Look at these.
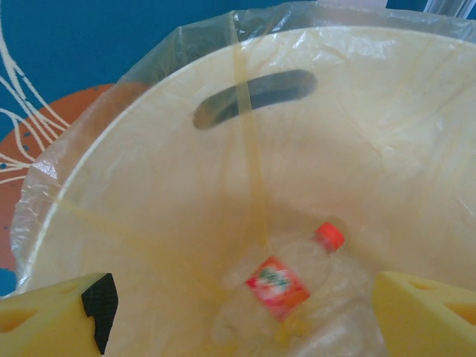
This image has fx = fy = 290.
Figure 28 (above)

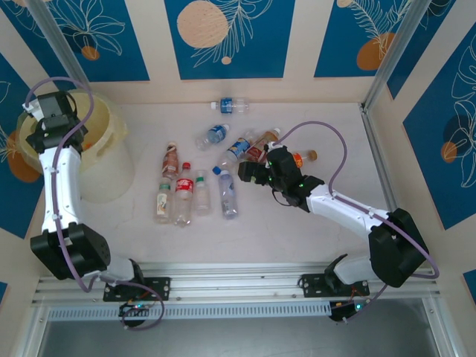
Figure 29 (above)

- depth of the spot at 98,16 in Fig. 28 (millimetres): 122
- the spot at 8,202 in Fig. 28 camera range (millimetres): 147
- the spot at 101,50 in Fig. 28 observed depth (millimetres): 131
